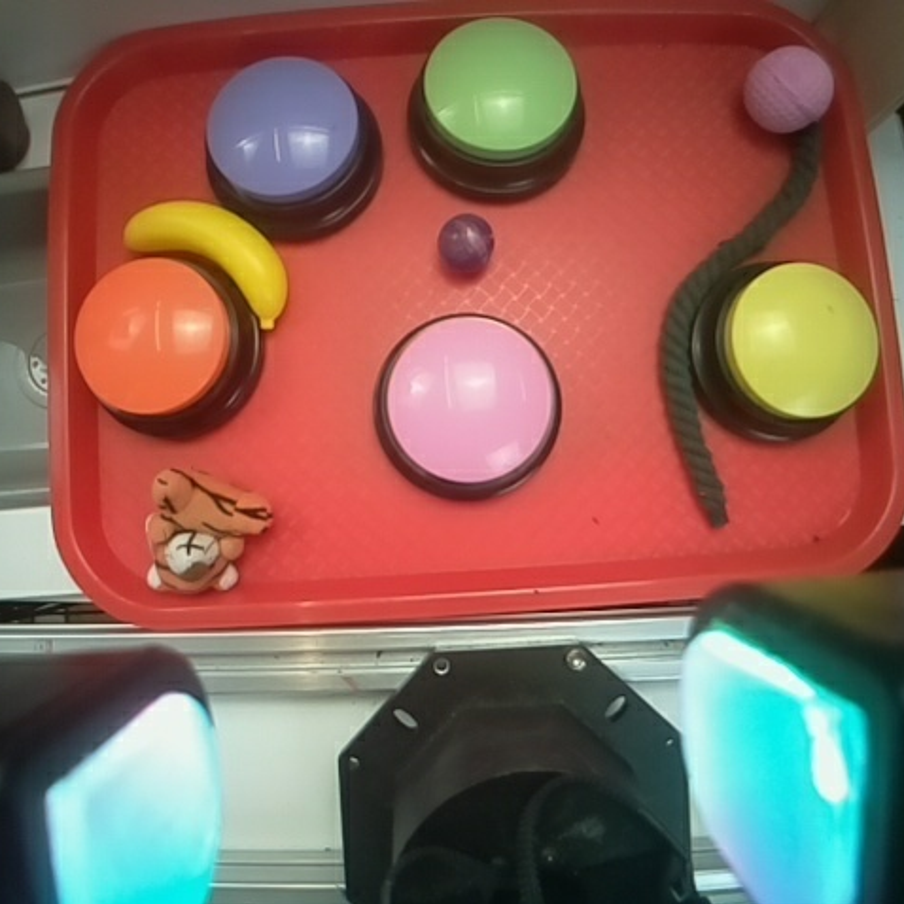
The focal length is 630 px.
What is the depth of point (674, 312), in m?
0.298
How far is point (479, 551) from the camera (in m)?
0.297
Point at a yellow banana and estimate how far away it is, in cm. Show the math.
Position in the image: (224, 248)
Edge pixels: (144, 209), (287, 294)
Apparent size = sqrt((287 - 144)**2 + (294 - 209)**2) = 166 px
Actual size ~ 7.8 cm
Depth = focal length * actual size / apparent size = 630 * 7.8 / 166 = 29.6 cm
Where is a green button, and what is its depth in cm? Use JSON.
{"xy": [496, 86], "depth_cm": 27.8}
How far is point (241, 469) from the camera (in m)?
0.298
